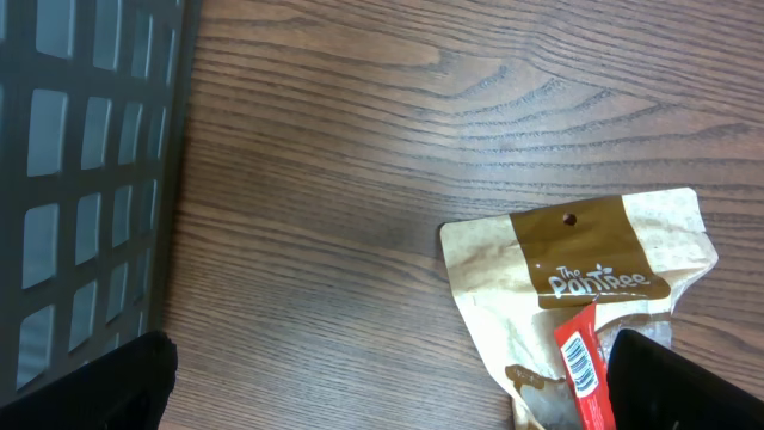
required vertical TCP shift to the dark grid-walled basket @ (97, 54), wrist frame (millimetres)	up by 64
jaw tip to the tan snack pouch distance (millimetres)	193
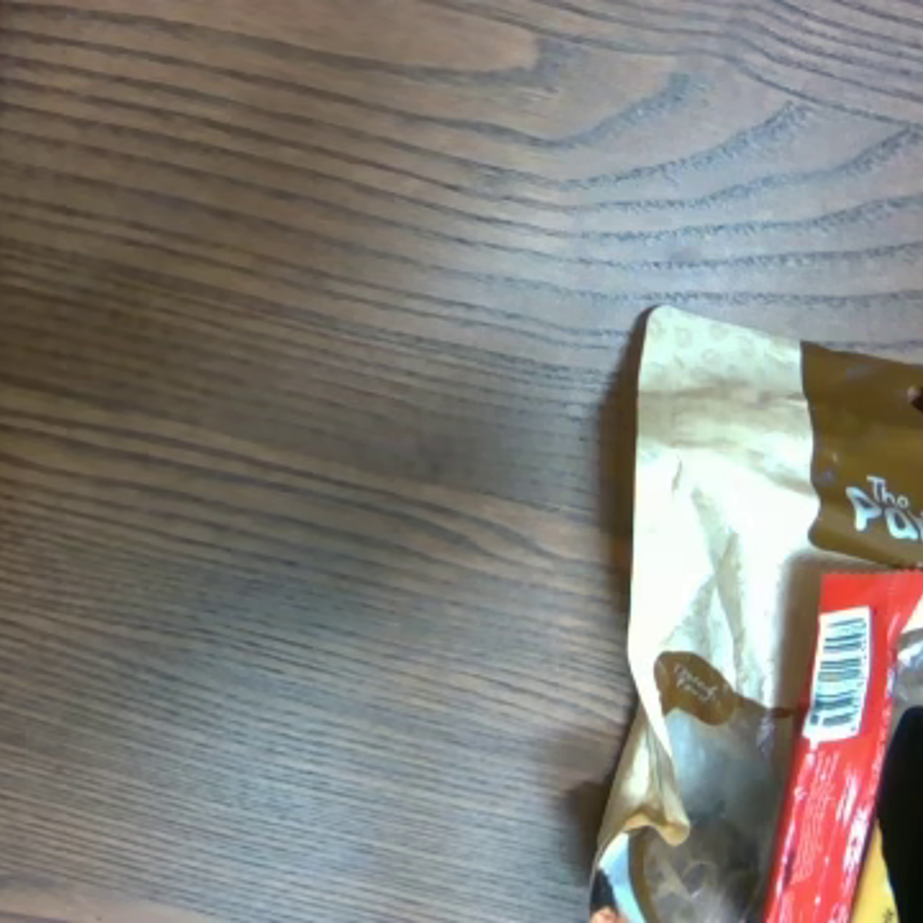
jaw tip to the white barcode distance (millimetres)	149
